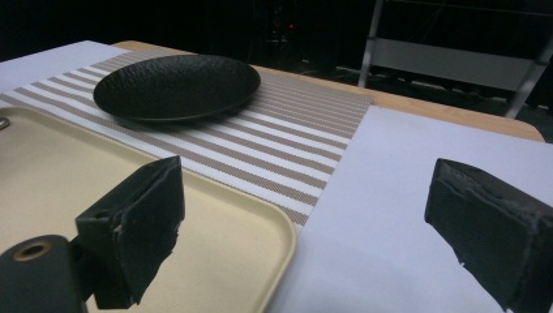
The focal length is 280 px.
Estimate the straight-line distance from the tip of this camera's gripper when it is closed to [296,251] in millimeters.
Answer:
107

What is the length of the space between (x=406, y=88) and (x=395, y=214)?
1.909 meters

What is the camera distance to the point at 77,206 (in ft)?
0.731

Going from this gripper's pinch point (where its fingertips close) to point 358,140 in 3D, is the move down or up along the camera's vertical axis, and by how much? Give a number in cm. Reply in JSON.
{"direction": "up", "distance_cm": 2.4}

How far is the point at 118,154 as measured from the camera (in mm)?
271

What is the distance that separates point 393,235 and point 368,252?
2.7 cm

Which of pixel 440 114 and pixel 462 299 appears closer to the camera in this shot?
pixel 462 299

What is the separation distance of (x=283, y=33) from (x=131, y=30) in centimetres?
99.2

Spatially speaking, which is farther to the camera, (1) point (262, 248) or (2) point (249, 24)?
(2) point (249, 24)

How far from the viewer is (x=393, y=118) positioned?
0.355m

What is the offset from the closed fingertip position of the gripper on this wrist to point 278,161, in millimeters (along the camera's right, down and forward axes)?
(-6, -2, 167)

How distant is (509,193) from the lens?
0.066 meters

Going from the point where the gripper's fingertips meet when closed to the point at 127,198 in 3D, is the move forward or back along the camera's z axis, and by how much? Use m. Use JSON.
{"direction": "back", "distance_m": 0.047}

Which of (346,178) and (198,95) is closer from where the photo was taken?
(346,178)

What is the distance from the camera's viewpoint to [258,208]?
218mm

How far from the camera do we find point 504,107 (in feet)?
5.556

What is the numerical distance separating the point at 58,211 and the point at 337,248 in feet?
0.705

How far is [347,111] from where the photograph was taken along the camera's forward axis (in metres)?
0.365

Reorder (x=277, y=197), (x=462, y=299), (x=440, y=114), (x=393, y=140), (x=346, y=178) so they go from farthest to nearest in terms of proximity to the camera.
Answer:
(x=440, y=114), (x=393, y=140), (x=346, y=178), (x=277, y=197), (x=462, y=299)

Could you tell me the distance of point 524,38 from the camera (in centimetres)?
138.7

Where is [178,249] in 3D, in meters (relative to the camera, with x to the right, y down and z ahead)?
(-0.068, 0.065, 0.196)

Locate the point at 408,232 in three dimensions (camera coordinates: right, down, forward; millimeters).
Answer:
(101, 58, 214)

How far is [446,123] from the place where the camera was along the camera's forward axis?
349 millimetres

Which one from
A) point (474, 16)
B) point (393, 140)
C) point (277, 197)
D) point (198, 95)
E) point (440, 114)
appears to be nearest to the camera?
point (277, 197)

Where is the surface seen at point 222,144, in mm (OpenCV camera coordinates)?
(-57, -13, 301)

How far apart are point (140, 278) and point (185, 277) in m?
0.126

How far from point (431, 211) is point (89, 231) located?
3.63 inches
